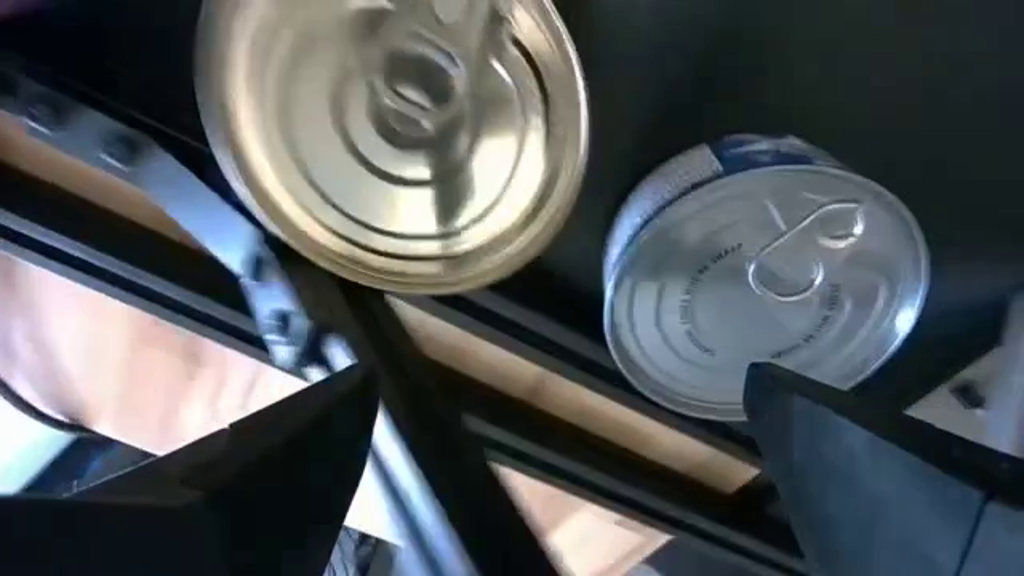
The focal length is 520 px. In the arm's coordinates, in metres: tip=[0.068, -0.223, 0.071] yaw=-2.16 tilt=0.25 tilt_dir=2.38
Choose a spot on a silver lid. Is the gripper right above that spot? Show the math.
Silver lid: at (396, 120)
Spot straight below the gripper: (557, 224)
Gap right in the image ~ -0.039 m
Gap up in the image ~ 0.045 m
Image right, in the arm's axes = (cos(yaw), sin(yaw)) = (cos(-2.16), sin(-2.16)) = (-0.556, -0.831)
Image up, in the arm's axes = (-sin(yaw), cos(yaw)) = (0.831, -0.556)
Move = gap right * image right + gap up * image up = -0.039 * (-0.556, -0.831) + 0.045 * (0.831, -0.556) = (0.059, 0.007) m
Target = tip + move = (0.068, -0.223) + (0.059, 0.007) = (0.127, -0.216) m
Distance to move = sqrt(0.059**2 + 0.007**2) = 0.059 m
Lined up (within 0.02 m)? 0.059 >= 0.02, so no
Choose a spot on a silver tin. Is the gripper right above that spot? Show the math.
Silver tin: at (765, 253)
Spot straight below the gripper: (557, 224)
Gap right in the image ~ 0.055 m
Gap up in the image ~ 0.007 m (measured parallel to the ground, though from here the point appears below the landing spot)
Image right, in the arm's axes = (cos(yaw), sin(yaw)) = (cos(-2.16), sin(-2.16)) = (-0.556, -0.831)
Image up, in the arm's axes = (-sin(yaw), cos(yaw)) = (0.831, -0.556)
Move = gap right * image right + gap up * image up = 0.055 * (-0.556, -0.831) + 0.007 * (0.831, -0.556) = (-0.025, -0.050) m
Target = tip + move = (0.068, -0.223) + (-0.025, -0.050) = (0.043, -0.273) m
Distance to move = sqrt((-0.025)**2 + (-0.050)**2) = 0.056 m
Lined up (within 0.02 m)? 0.056 >= 0.02, so no
